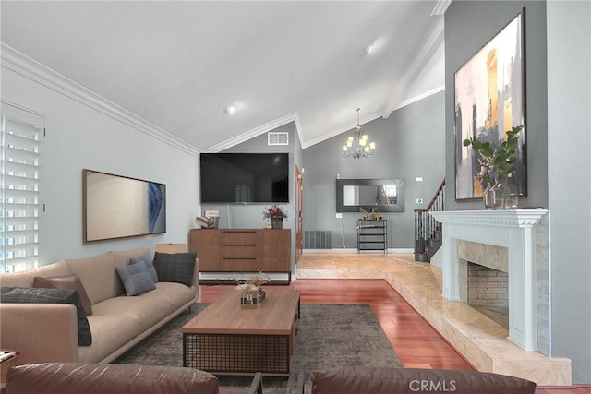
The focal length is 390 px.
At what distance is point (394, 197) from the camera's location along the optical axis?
10.3 meters

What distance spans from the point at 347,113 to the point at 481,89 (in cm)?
511

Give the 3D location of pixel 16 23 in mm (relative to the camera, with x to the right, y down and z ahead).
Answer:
(-1928, -1198, 2666)

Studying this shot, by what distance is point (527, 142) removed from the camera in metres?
3.17

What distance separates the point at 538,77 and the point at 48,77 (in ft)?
13.1

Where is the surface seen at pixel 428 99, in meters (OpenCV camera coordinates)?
(3.55, -2.61, 10.28)

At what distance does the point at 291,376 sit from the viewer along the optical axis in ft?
9.87

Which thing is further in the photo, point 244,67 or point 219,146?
point 219,146

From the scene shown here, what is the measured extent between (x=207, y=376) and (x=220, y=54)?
3633 mm

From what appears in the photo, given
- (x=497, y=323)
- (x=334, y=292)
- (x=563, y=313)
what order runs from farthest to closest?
(x=334, y=292) → (x=497, y=323) → (x=563, y=313)

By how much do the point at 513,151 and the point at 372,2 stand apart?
7.25 feet

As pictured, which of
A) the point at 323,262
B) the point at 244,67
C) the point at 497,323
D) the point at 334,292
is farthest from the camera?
the point at 323,262

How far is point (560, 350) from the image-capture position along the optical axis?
9.39 ft

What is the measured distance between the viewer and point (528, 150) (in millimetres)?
3160

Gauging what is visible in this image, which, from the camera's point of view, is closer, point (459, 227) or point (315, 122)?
point (459, 227)

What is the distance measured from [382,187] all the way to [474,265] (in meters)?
5.79

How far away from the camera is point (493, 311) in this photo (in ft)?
14.0

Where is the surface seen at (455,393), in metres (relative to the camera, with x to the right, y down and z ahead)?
(0.47, 0.58, 1.13)

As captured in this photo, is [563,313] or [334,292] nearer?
[563,313]

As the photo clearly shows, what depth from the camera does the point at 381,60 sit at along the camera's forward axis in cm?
620

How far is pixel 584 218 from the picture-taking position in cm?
288

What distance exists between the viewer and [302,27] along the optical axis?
13.6ft

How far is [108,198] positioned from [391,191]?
24.9 ft
